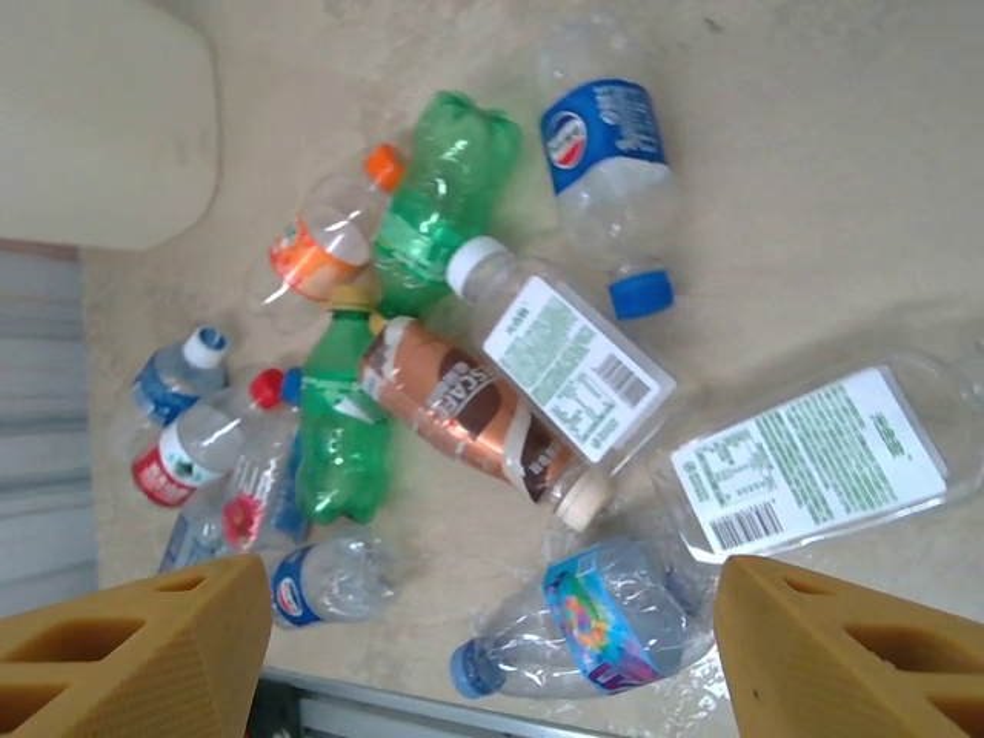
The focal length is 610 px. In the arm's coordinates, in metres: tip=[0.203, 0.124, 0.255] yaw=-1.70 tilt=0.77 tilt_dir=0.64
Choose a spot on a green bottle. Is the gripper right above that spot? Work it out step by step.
Green bottle: at (466, 145)
Going straight down, the gripper lands at: (758, 463)
Error right in the picture ≈ -0.144 m
Error up in the picture ≈ 0.170 m
Picture right, in the arm's axes = (cos(yaw), sin(yaw)) = (cos(-1.70), sin(-1.70)) = (-0.129, -0.992)
Picture up, in the arm's axes = (-sin(yaw), cos(yaw)) = (0.992, -0.129)
Move = error right * picture right + error up * picture up = -0.144 * (-0.129, -0.992) + 0.170 * (0.992, -0.129) = (0.187, 0.121) m
New position = tip + move = (0.203, 0.124) + (0.187, 0.121) = (0.390, 0.245) m
Distance to move = sqrt(0.187^2 + 0.121^2) = 0.223 m
Lined up (within 0.02 m)? 0.223 >= 0.02, so no
